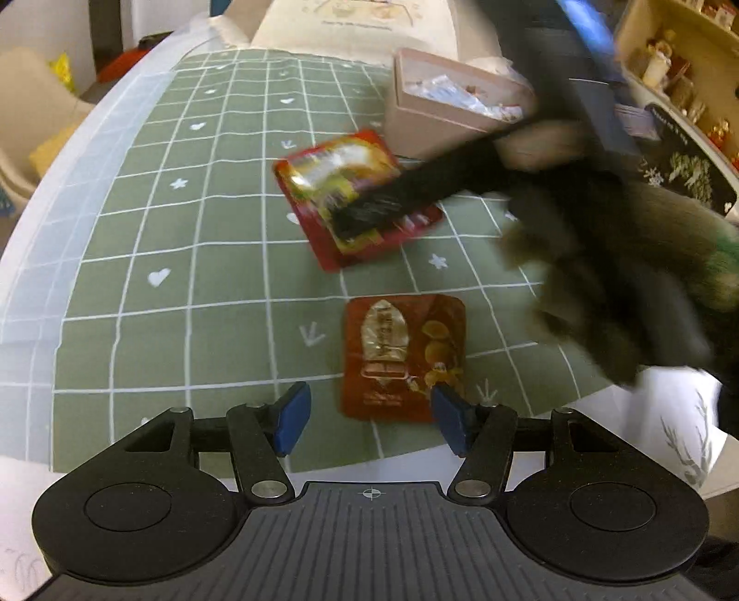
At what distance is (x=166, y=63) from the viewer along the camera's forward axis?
39.0 cm

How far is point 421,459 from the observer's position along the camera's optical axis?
165 mm

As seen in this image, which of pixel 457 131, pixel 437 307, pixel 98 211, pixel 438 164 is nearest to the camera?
pixel 438 164

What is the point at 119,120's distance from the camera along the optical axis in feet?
0.930

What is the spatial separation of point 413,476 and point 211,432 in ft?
0.369

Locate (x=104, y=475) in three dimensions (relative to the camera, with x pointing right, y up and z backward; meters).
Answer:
(-0.059, -0.037, -0.052)

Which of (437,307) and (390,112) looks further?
(390,112)

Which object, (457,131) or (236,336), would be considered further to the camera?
(457,131)

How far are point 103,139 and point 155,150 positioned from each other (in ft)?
0.306

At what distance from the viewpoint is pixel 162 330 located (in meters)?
0.175

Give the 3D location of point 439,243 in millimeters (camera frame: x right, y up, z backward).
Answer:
(50, 46, -249)

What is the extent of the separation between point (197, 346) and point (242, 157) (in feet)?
0.586

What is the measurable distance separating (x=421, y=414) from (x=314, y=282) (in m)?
0.103

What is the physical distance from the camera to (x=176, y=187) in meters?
0.237

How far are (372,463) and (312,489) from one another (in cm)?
10.8

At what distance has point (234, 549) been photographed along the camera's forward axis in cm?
4.3

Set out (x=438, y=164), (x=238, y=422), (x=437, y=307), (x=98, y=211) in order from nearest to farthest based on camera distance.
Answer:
(x=238, y=422) < (x=438, y=164) < (x=437, y=307) < (x=98, y=211)

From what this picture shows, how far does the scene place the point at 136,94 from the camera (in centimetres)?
32.1

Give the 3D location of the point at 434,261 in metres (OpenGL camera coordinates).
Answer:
(0.044, 0.031, -0.238)

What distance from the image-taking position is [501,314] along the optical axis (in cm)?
22.4

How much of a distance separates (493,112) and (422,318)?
0.271 meters

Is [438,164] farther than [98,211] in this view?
No

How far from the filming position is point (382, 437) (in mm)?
168
